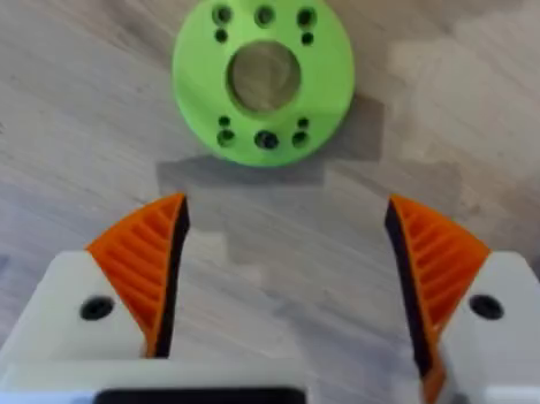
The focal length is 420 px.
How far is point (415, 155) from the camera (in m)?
0.25
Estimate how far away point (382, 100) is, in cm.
23.8
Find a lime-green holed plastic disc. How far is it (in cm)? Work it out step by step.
Location: (270, 138)
Opposite edges: (174, 83), (354, 83)
Apparent span = 354 − 174 = 180 px
Physical span ≈ 9.1 cm
Distance from the camera = focal length × physical span ÷ apparent span = 420 × 9.1 ÷ 180 = 21.2 cm
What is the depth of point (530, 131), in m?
0.25
